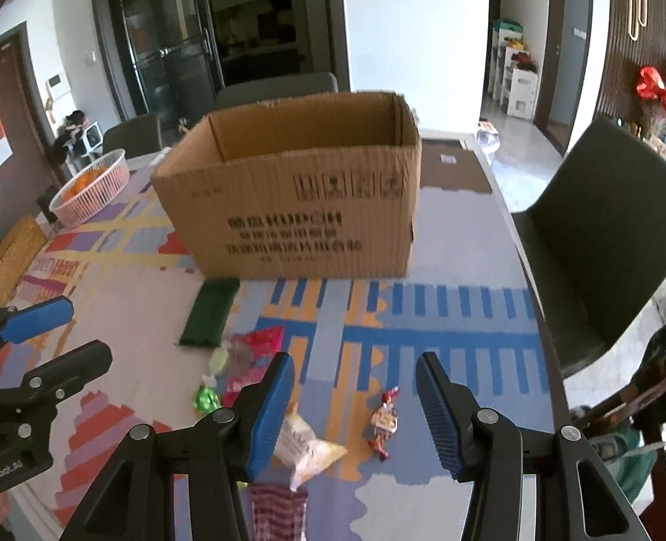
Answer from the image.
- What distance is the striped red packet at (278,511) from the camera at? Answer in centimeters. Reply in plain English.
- The z-distance from the camera to the striped red packet at (278,511) is 16.3 centimetres.
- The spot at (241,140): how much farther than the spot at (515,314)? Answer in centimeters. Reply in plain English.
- From the viewpoint, the spot at (241,140) is farther than the spot at (515,314) by approximately 8.2 centimetres.
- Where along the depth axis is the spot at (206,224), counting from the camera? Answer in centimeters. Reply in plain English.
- Relative to the camera, the spot at (206,224) sits at a depth of 25.9 centimetres.
